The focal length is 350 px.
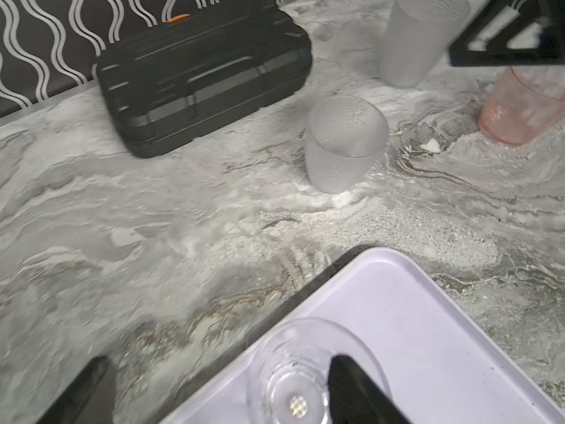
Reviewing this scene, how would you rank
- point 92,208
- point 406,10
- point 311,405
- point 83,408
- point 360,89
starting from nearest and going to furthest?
1. point 83,408
2. point 311,405
3. point 92,208
4. point 406,10
5. point 360,89

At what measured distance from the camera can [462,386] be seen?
319mm

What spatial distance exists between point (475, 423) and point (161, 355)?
9.73 inches

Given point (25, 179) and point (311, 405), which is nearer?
point (311, 405)

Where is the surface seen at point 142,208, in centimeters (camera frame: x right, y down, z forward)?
(-15.1, -0.4, 35.8)

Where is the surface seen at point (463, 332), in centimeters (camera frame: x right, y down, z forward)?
(14.8, 9.3, 33.7)

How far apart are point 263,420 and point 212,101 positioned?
279 mm

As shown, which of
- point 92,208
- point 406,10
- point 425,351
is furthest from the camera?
point 406,10

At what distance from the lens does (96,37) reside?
1.404 ft

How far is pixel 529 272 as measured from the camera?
37.2 cm

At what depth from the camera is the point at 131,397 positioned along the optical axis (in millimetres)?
284

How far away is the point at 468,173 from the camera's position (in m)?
0.418

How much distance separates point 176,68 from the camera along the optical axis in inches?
14.32

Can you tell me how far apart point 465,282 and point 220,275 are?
0.739 ft

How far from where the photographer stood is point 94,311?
1.007 ft

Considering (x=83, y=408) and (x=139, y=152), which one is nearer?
(x=83, y=408)

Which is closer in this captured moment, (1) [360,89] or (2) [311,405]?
(2) [311,405]

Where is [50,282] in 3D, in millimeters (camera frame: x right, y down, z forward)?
(-224, 64, 313)

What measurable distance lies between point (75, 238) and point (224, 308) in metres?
0.167

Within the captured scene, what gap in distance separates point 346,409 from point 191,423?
0.770 feet

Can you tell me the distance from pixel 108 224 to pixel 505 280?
38.3 centimetres

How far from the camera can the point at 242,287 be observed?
0.334 m

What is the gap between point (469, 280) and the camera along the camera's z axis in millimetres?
362
